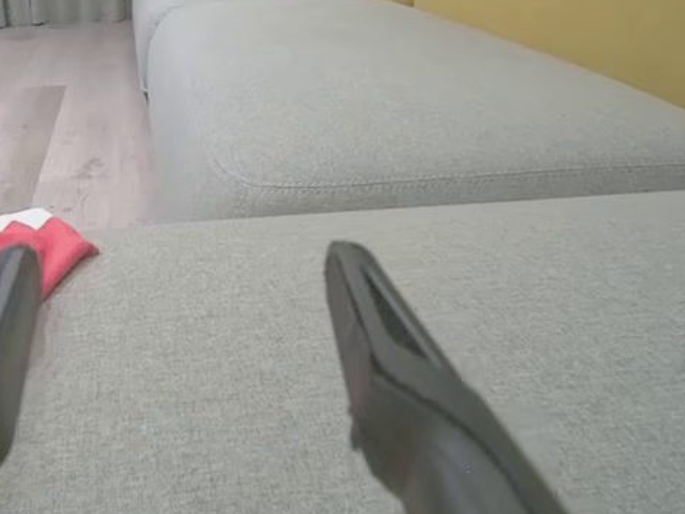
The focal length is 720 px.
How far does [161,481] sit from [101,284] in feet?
0.511

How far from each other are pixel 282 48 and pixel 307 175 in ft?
1.414

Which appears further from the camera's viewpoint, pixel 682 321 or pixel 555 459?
pixel 682 321

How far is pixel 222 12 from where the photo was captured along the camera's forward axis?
4.429 ft

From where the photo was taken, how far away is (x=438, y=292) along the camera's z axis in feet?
1.225

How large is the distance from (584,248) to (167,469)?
0.904 ft

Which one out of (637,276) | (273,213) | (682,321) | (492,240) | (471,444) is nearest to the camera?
(471,444)

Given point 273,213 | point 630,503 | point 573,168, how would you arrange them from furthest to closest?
point 573,168
point 273,213
point 630,503

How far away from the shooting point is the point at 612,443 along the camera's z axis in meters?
0.284

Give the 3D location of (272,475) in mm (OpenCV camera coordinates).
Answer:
(-25, 76, 254)

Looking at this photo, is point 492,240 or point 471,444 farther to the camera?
point 492,240

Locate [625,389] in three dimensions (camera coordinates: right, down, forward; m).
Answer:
(0.108, 0.051, 0.312)

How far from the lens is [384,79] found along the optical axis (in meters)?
0.835

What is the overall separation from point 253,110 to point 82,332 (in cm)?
49.3

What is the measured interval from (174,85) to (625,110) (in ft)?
1.927

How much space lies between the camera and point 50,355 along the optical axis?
1.000 feet

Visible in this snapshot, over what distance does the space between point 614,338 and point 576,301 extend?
31mm

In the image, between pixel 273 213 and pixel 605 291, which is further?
pixel 273 213

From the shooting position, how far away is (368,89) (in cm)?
79.5

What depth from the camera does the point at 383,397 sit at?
8.7 centimetres

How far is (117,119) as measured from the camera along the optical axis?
1908mm

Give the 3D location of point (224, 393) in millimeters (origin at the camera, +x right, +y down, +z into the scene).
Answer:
(-48, 55, 289)

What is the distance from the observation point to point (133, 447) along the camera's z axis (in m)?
0.259
